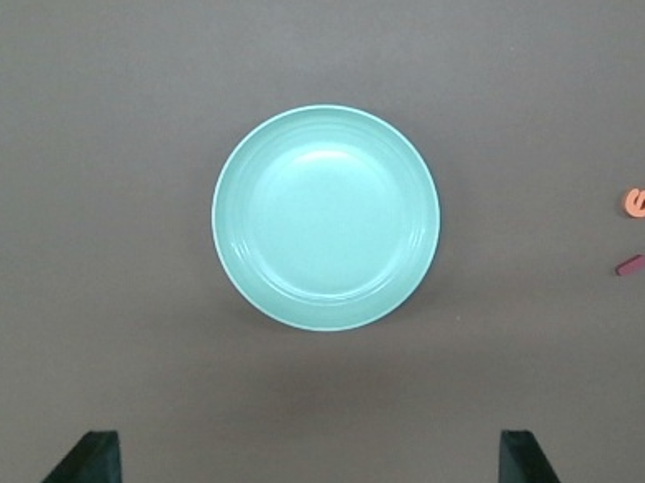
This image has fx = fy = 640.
The camera depth at the plate located at x=323, y=204 is 57.2 centimeters.
For the fingers to point right at the plate located at x=323, y=204, the wrist-cam view says move up.
